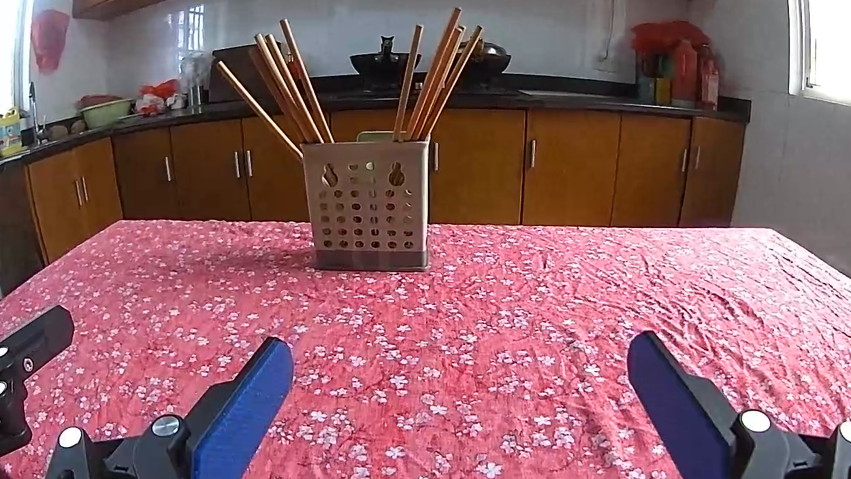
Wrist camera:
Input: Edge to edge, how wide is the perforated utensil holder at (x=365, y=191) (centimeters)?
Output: 12.9 cm.
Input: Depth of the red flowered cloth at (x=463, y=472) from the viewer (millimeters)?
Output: 200 mm.
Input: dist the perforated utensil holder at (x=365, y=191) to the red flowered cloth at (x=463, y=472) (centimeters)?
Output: 28.8 cm.
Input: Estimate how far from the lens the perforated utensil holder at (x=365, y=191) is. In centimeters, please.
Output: 40.6 cm.
